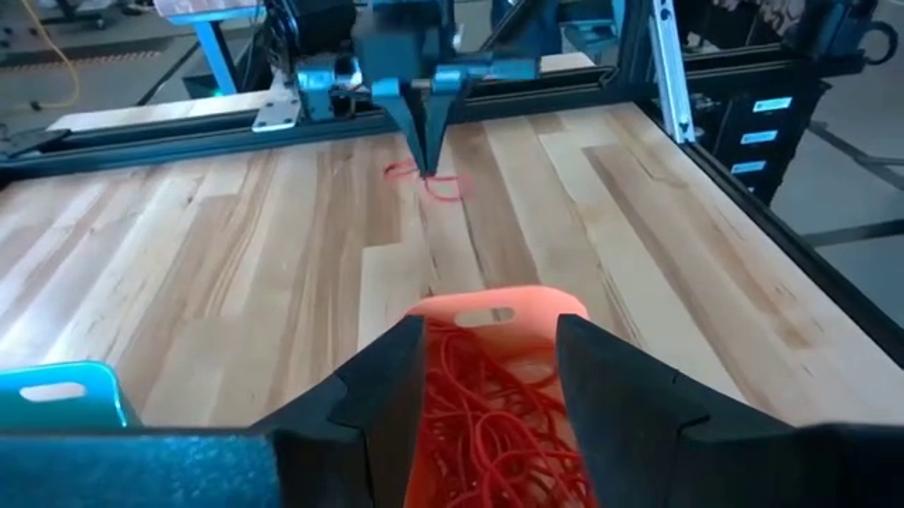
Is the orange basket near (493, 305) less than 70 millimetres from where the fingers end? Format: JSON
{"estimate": false}
